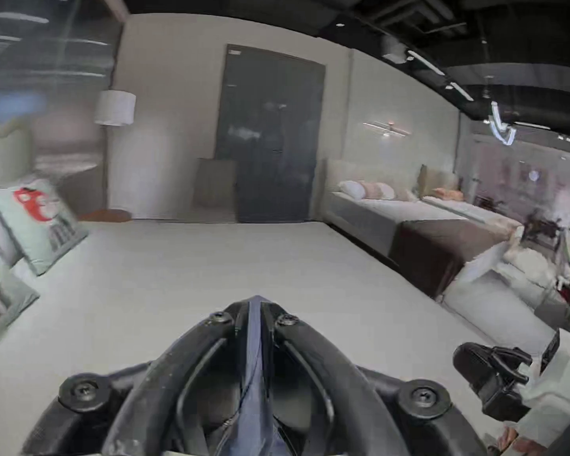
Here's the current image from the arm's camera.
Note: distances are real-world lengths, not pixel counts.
What's the as-the-crow-flies distance from the spot at pixel column 421, row 216 to the spot at pixel column 209, row 213?
Answer: Best guess: 2.19m.
Is the spot at pixel column 211, row 128 at less than 1.5m from the camera? (Y/N)
Answer: N
Distance of the spot at pixel column 128, row 314 from the lens?
Answer: It's about 0.50m away.
Need depth of the spot at pixel column 426, row 199 from the camera.
Answer: 3.89m from the camera.
